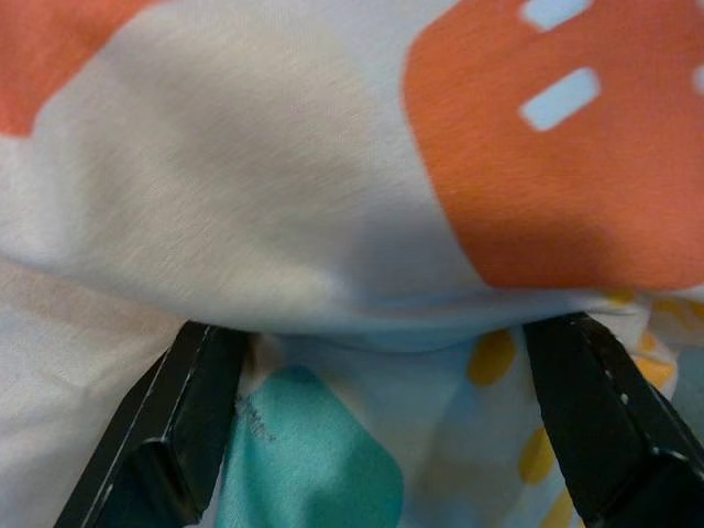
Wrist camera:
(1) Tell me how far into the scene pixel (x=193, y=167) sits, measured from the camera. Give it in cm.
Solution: 7 cm
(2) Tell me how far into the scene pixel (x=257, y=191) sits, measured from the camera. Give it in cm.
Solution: 7 cm
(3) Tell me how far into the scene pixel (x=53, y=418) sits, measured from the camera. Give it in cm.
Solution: 9 cm
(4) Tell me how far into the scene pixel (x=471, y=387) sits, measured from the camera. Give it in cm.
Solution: 10 cm
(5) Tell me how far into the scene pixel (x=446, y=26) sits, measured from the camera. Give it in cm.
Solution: 7 cm
